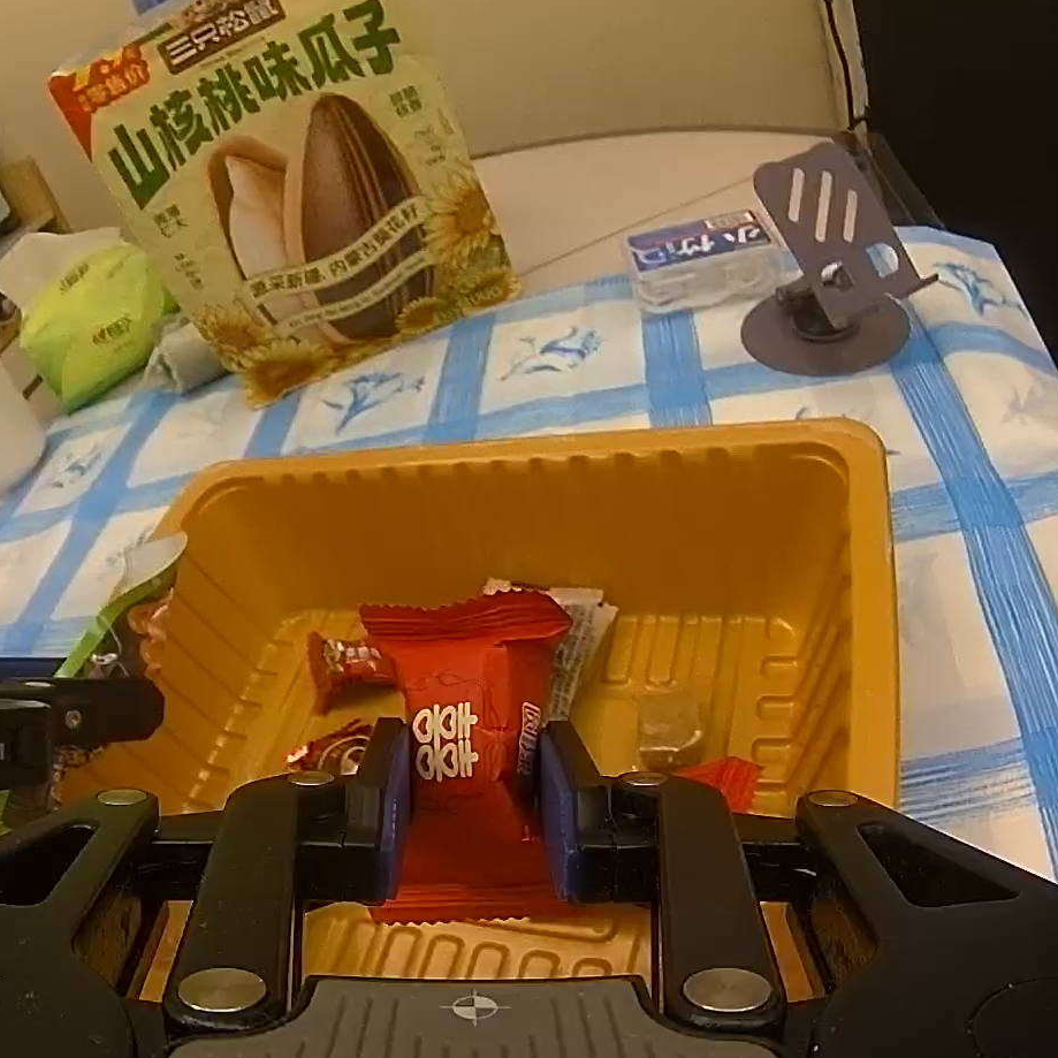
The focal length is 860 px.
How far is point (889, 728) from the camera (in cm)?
18.0
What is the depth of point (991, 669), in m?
0.245
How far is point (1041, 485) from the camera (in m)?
0.288
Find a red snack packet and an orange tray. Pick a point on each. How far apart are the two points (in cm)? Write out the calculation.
Red snack packet: at (472, 665), depth ~ 14.0 cm
Orange tray: at (740, 546), depth ~ 28.2 cm
Offset in the image plane ~ 9.2 cm
Depth offset = 28.2 - 14.0 = 14.2 cm
Straight-line distance = sqrt(offset in the image plane**2 + depth offset**2) = sqrt(9.2**2 + 14.2**2) = 16.9 cm
